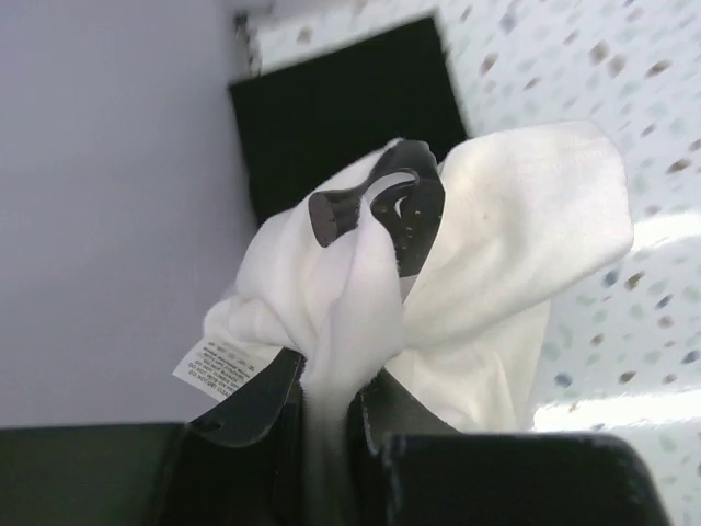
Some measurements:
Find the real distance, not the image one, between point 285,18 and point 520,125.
Somewhere around 32.9 centimetres.
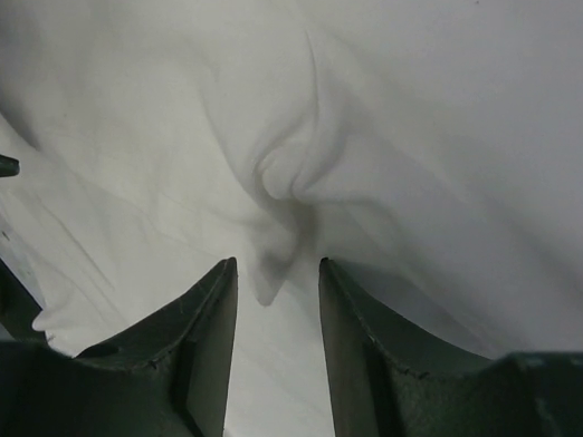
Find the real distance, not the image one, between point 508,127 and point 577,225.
Somewhere around 2.7 centimetres.
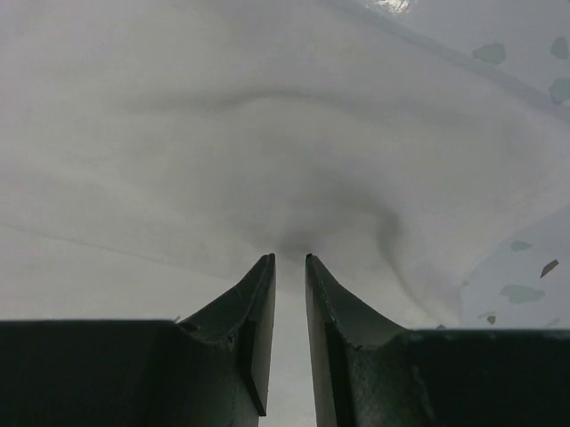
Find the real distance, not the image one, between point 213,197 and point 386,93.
Somewhere around 8.0 centimetres.
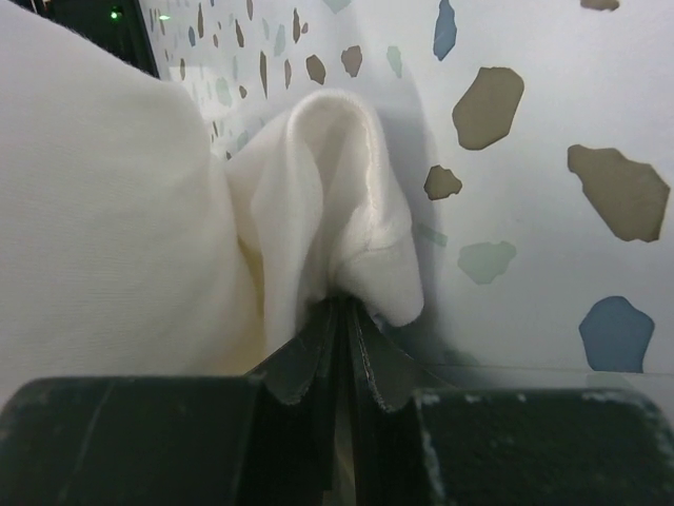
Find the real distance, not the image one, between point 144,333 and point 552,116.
Somewhere around 10.4 centimetres.
